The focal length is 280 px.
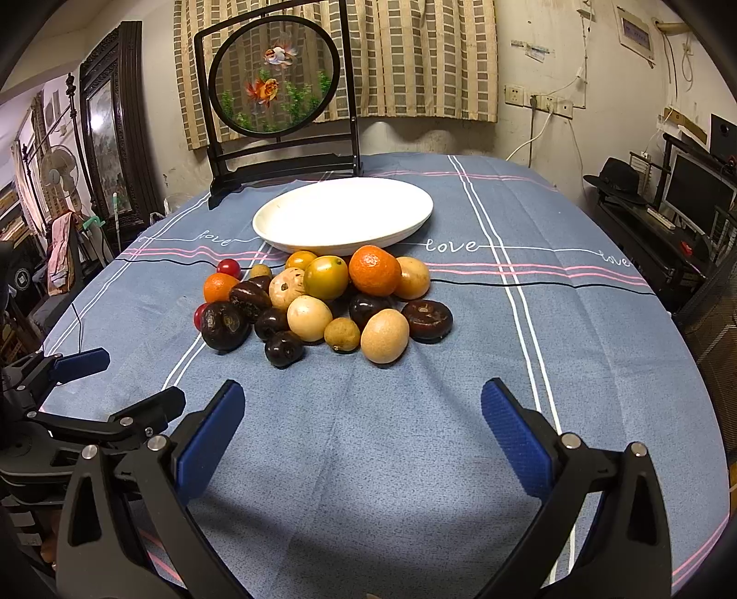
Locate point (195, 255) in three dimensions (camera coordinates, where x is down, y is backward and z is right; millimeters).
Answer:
(-71, -378, -263)

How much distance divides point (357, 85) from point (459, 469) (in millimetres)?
1196

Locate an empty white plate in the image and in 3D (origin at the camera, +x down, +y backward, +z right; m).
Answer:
[286, 216], at (-0.135, -0.425, -0.126)

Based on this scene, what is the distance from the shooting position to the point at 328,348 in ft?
0.767

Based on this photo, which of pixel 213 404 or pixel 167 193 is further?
pixel 167 193

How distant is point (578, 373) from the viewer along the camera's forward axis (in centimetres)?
17.9

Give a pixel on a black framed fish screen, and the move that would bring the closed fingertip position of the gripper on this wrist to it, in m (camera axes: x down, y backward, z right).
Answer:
(276, 106), offset (-0.457, -0.357, -0.194)

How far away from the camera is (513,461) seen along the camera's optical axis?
0.242ft

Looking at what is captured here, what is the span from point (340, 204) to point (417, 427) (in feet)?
1.253

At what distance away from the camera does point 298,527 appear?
4.71 inches

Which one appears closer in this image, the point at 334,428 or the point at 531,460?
the point at 531,460

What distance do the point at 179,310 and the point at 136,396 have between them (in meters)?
0.121

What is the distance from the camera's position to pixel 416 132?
1.042 metres

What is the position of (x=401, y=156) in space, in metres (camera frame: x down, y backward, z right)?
(-0.376, -0.668, 0.094)

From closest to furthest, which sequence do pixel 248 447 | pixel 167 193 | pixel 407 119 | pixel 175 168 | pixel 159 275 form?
pixel 248 447 < pixel 159 275 < pixel 407 119 < pixel 175 168 < pixel 167 193

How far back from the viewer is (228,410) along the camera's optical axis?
0.089 m

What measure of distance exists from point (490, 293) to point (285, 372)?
0.203 m

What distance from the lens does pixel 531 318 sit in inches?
9.07

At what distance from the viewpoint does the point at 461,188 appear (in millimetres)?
464
